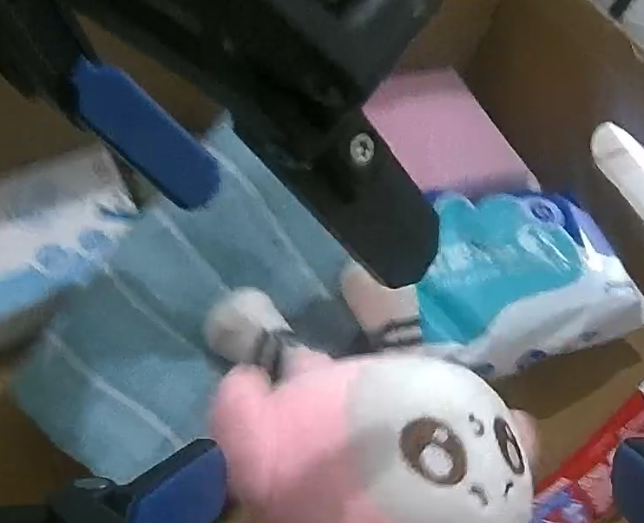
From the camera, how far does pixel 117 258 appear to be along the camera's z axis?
0.22 meters

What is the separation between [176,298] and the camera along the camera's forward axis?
22.3 centimetres

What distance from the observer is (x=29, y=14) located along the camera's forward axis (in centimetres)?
13.2

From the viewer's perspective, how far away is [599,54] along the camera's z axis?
291 millimetres

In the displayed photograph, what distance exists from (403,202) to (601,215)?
23.7 centimetres

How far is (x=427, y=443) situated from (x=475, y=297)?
0.09 meters

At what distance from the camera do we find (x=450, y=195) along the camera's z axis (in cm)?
27.2

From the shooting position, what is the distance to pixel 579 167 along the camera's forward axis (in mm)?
320

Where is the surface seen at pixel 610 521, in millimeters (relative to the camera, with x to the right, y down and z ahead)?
(117, 108, 234)

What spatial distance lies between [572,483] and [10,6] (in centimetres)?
24.4

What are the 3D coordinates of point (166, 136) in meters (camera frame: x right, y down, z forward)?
(-0.045, -0.035, 0.179)

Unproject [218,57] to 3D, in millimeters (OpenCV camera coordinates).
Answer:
(-15, -28, 85)

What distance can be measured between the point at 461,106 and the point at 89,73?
222 millimetres

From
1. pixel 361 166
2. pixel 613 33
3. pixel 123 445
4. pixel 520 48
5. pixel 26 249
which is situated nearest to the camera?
pixel 361 166

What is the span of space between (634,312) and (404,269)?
0.610ft

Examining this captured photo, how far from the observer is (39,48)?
5.54 inches

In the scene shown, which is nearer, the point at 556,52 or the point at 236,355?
the point at 236,355

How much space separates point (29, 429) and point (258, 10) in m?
0.21

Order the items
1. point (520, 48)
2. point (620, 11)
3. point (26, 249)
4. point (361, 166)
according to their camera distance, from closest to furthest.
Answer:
point (361, 166), point (26, 249), point (520, 48), point (620, 11)

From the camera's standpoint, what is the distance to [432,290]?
0.24m

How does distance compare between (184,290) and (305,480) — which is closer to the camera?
(305,480)

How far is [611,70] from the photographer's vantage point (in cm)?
28.8

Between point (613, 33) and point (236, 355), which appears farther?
point (613, 33)
